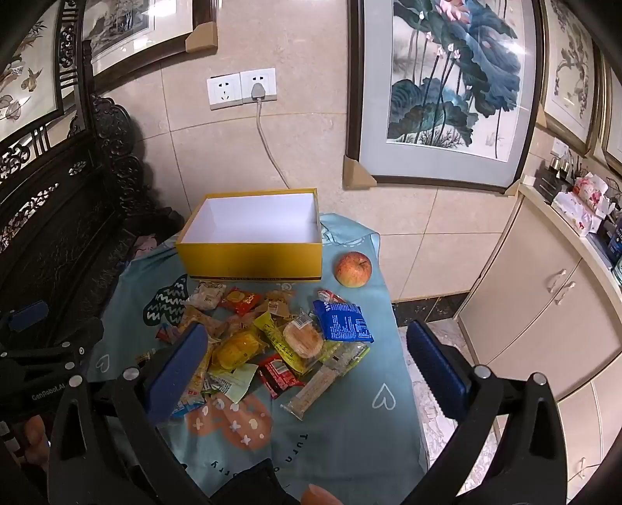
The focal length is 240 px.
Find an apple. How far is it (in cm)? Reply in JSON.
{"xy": [353, 269], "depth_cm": 48.9}
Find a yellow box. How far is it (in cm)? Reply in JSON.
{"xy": [253, 235], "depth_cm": 67.2}
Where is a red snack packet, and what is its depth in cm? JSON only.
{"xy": [275, 374], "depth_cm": 36.4}
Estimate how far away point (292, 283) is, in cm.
54.6
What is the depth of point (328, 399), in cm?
34.7
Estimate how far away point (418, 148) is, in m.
0.560
